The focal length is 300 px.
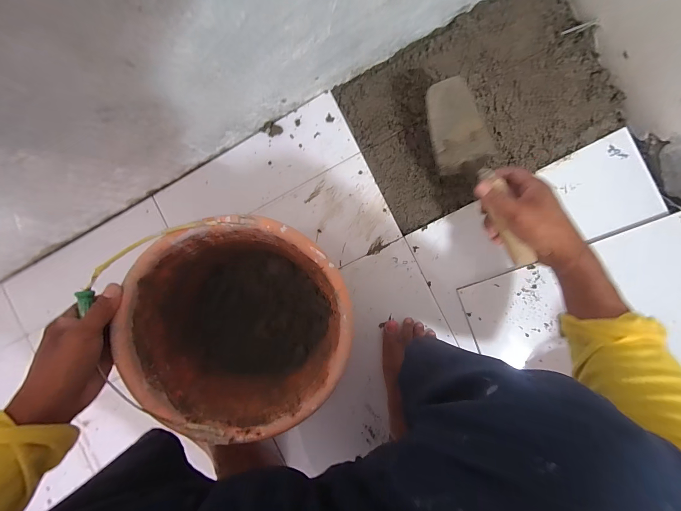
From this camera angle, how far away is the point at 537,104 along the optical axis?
508 millimetres

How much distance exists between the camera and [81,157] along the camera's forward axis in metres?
0.41

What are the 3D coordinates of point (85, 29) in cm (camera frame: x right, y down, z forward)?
(-22.3, -19.8, 26.2)

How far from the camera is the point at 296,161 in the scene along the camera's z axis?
1.835 feet

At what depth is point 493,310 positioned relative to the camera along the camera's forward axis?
528 mm

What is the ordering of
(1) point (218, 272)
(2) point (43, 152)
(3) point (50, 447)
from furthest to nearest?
(1) point (218, 272)
(2) point (43, 152)
(3) point (50, 447)

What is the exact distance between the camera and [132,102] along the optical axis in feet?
1.19

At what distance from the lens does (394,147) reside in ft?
1.77

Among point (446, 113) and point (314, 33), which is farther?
point (446, 113)

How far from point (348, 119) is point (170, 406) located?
520 millimetres

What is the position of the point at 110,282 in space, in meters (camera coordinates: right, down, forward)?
(-0.275, 0.032, 0.357)

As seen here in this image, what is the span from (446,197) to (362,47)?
0.914 ft

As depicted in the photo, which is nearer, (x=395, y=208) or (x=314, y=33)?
(x=314, y=33)

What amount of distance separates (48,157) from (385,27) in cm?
49.8

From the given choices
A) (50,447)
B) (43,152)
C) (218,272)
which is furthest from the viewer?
(218,272)

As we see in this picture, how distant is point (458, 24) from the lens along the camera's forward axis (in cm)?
51.6

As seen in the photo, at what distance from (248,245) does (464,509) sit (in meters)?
0.43

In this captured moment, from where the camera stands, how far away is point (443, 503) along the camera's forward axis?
0.18 m

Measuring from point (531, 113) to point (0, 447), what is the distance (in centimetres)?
78.9

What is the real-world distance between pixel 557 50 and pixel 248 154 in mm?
561

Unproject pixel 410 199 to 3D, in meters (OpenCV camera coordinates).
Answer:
(0.128, -0.102, 0.542)

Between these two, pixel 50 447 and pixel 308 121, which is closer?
pixel 50 447

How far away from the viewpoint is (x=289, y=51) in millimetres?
410
